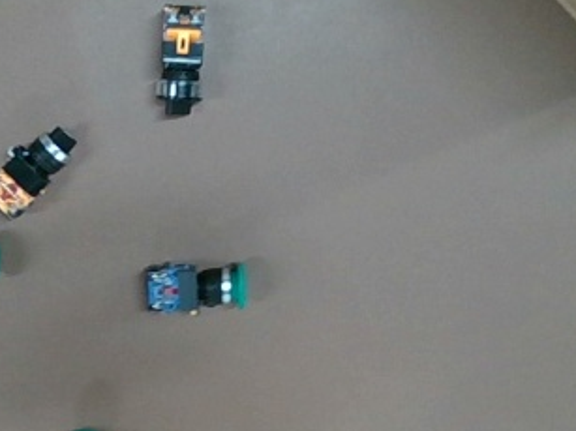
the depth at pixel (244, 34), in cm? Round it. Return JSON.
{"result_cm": 56}

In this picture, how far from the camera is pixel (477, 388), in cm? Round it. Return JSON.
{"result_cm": 64}

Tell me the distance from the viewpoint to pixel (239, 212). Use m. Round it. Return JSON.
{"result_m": 0.59}

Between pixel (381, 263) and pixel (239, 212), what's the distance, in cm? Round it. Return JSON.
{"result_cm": 12}

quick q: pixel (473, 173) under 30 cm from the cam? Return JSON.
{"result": false}

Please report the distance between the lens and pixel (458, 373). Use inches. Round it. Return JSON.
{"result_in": 25}

